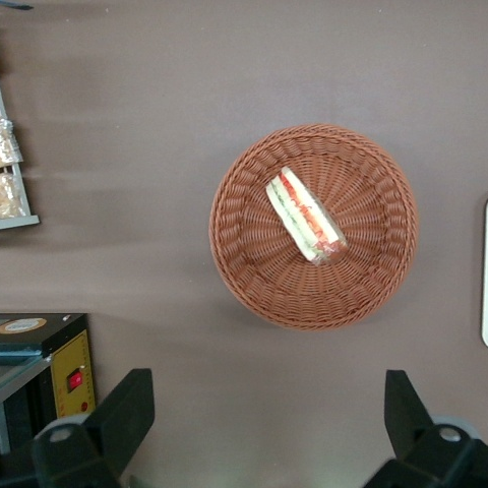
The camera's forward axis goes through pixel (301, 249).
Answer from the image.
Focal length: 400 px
Q: With the camera at the origin and axes x right, y down, z forward, what are the coordinates of the sandwich in inches?
A: (0.1, -1.7, 19.8)
Q: Estimate the offset from the camera to the red button in inches, expressed along x right, y down, z forward.
A: (-13.2, 7.5, 22.8)
